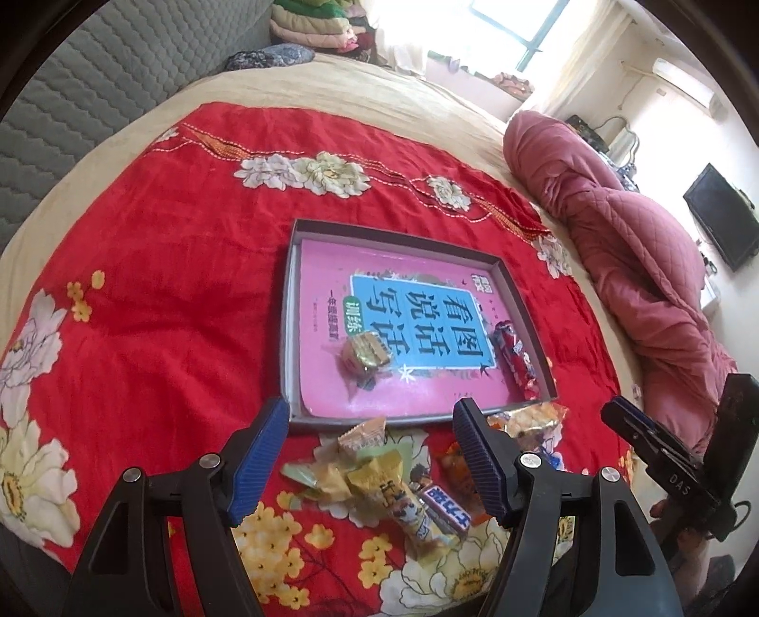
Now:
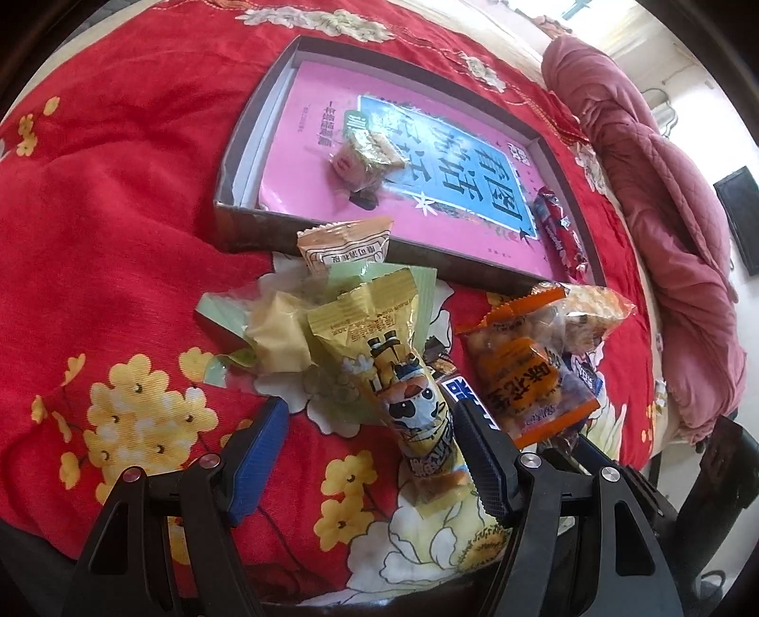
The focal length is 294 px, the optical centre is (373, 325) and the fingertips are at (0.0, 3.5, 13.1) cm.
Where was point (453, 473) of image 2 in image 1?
[433, 540]
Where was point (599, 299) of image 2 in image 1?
[536, 415]
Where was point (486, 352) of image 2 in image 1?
[452, 467]
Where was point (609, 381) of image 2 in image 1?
[567, 456]
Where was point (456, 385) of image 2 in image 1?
[433, 492]
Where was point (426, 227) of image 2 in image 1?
[408, 395]
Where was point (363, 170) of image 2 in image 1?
[363, 369]
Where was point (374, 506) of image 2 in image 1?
[392, 562]
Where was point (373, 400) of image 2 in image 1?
[384, 510]
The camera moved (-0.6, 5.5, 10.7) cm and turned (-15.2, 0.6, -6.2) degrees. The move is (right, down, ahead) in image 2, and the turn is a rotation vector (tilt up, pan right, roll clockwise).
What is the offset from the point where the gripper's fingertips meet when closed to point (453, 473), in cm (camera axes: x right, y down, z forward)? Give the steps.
In image 1: (433, 540)
Lens distortion: noticeable, but triangulation still works here
Without the rotation = (433, 540) rotated by (15.2, -0.6, 6.2) degrees = (405, 442)
Disparity in x = 405 - 453 = -48 px
Pixels from centre = 405 - 373 = 32 px
Depth = (focal length * move right - pixels from centre * move ahead) / disparity = (294 * (-0.6) - 32 * 10.7) / (-48) = (-176.4 - 342.4) / (-48) = -518.8 / (-48) = 10.8 cm
Right of the camera ≈ 3.3 cm
Down from the camera ≈ 6.2 cm
Offset = (right, down, depth) - fingertips = (3.3, 6.2, 10.8) - (0.0, 3.5, 13.1) = (3.3, 2.7, -2.3) cm
Would the fingertips close on that exact spot? no
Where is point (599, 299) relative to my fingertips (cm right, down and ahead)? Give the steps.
In image 1: (536, 415)
Lens distortion: too large to triangulate
Estimated depth ≈ 15.9 cm
Right of the camera ≈ 15.7 cm
Down from the camera ≈ -1.8 cm
Offset = (right, down, depth) - fingertips = (15.7, -1.8, 15.9) - (0.0, 3.5, 13.1) = (15.7, -5.3, 2.8) cm
Would the fingertips close on that exact spot? no
